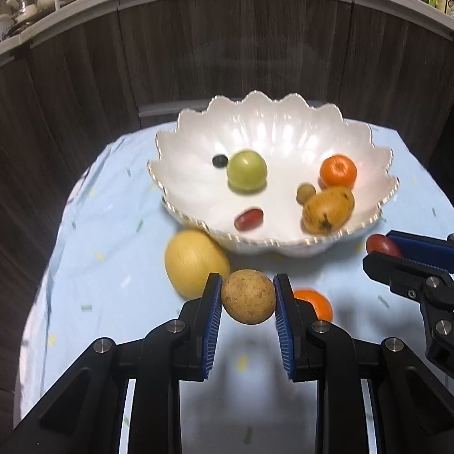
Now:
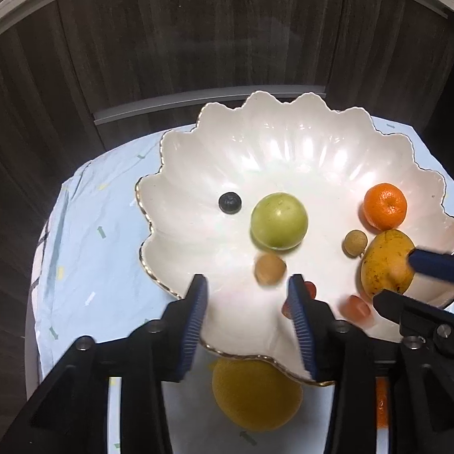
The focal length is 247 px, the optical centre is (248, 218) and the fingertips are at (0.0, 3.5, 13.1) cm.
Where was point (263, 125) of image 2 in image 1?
[256, 115]
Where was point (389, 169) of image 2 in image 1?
[350, 148]
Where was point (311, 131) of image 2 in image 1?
[292, 121]
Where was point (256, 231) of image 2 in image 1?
[229, 175]
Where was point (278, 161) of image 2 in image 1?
[264, 140]
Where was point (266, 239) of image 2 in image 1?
[235, 181]
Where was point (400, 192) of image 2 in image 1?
[351, 162]
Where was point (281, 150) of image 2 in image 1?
[268, 133]
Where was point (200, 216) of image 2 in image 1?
[198, 167]
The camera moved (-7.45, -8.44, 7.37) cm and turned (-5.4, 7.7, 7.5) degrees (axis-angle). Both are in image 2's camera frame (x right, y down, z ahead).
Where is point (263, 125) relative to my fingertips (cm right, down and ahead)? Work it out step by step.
Same point in image 1: (256, 115)
Lens distortion: small
With the camera's turn undone = (256, 115) rotated by (5.4, -7.7, -7.5) degrees = (206, 88)
Parallax in x = 206 - 263 = -57 px
Pixels from centre = 206 - 248 = -42 px
Depth = (focal length * move right - pixels from centre * move ahead) / parallax = (247 * (-7.45) - (-42) * 7.37) / (-57) = (-1840.15 - (-309.54)) / (-57) = -1530.61 / (-57) = 26.9 cm
Right of the camera ~ 1.8 cm
Down from the camera ~ -10.6 cm
Offset = (right, down, depth) - fingertips = (1.8, -10.6, 26.9) - (0.0, 3.5, 13.1) = (1.8, -14.1, 13.8) cm
Between the fingers? no
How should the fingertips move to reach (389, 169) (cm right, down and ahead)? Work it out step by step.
Same point in image 1: (350, 148)
Lens distortion: too large to triangulate
Depth ~ 24.2 cm
Right of the camera ~ 16.0 cm
Down from the camera ~ -5.5 cm
Offset = (right, down, depth) - fingertips = (16.0, -5.5, 24.2) - (0.0, 3.5, 13.1) = (16.0, -9.0, 11.1) cm
Between the fingers? no
